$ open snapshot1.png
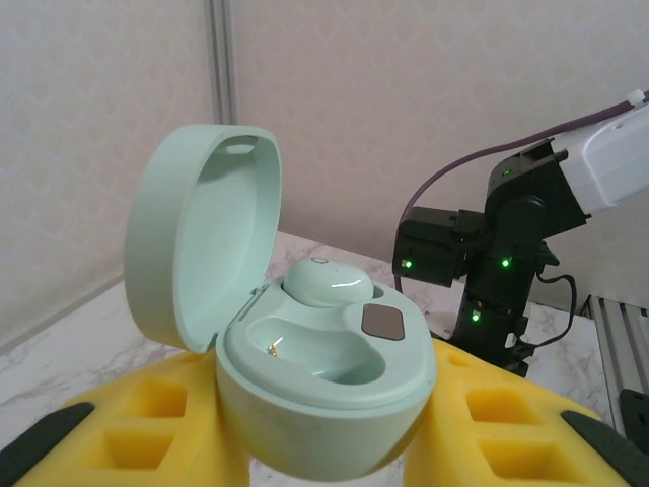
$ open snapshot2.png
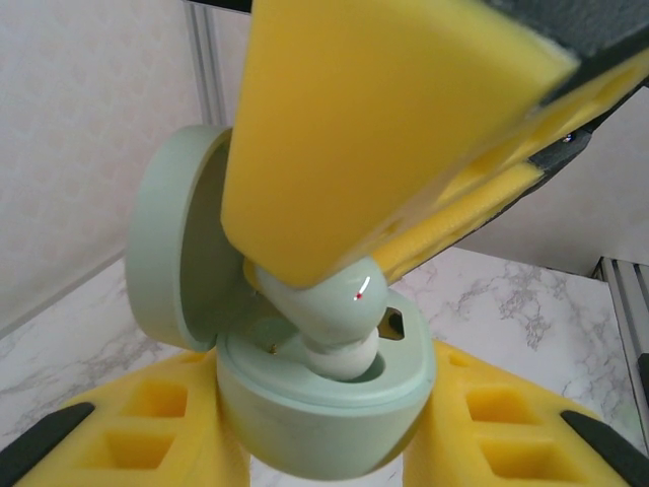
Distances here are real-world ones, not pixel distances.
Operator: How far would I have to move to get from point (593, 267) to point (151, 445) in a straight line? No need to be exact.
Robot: About 76 cm
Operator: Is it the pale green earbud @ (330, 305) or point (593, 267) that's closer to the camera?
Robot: The pale green earbud @ (330, 305)
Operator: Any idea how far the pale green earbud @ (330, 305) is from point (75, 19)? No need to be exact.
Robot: About 64 cm
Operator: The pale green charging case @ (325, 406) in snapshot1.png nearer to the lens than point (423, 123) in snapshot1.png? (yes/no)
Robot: Yes
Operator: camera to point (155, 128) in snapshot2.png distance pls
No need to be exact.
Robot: About 68 cm
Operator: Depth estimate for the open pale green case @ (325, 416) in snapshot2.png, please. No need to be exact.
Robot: About 5 cm
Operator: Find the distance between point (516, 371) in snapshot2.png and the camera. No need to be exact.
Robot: About 45 cm
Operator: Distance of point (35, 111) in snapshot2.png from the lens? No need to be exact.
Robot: About 49 cm
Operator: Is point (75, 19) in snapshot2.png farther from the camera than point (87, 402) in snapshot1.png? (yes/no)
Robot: Yes
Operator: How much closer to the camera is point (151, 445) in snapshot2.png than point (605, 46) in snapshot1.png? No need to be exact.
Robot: 46 cm
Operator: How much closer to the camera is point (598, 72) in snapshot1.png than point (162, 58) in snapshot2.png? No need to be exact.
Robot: 12 cm
